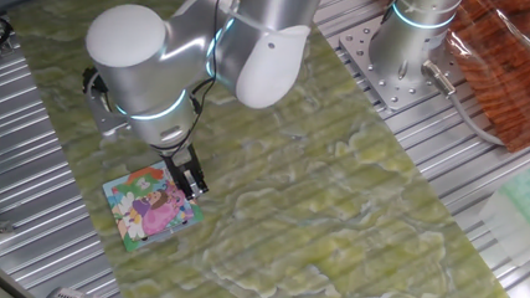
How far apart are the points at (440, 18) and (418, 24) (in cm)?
4.0
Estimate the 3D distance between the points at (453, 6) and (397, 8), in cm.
10.4
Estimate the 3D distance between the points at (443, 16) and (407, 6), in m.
0.070
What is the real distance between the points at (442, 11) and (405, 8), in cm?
6.9
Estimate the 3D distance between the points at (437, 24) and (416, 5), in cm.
6.4
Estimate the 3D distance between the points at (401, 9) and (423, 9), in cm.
5.1
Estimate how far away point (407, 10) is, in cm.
107.1
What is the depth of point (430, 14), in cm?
105.4
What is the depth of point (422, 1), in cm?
103.3
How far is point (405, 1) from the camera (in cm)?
106.3
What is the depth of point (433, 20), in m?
1.068
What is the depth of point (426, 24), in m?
1.078
